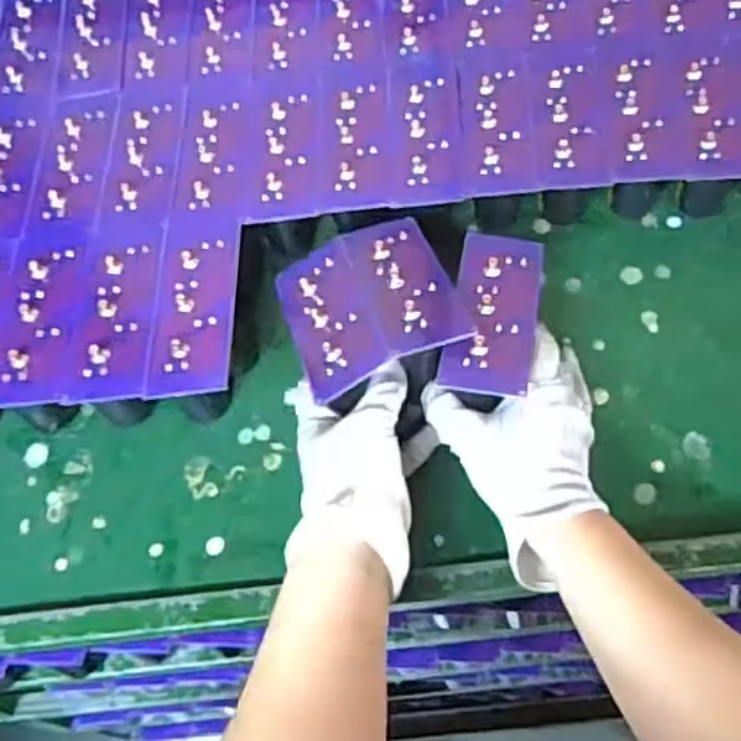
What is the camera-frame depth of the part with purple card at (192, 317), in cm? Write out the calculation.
Opposite edges: (201, 213), (186, 397)
Real size across the view ≈ 12.9 cm
Size in the image = √((201 - 186)² + (397 - 213)²) = 185 px
Focal length ≈ 830 px
Distance from the camera = focal length · real size / size in the image = 830 · 12.9 / 185 = 57.9 cm
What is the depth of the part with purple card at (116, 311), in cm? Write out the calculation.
Opposite edges: (127, 218), (105, 403)
Real size across the view ≈ 13.1 cm
Size in the image = √((127 - 105)² + (403 - 218)²) = 186 px
Distance from the camera = focal length · real size / size in the image = 830 · 13.1 / 186 = 58.5 cm
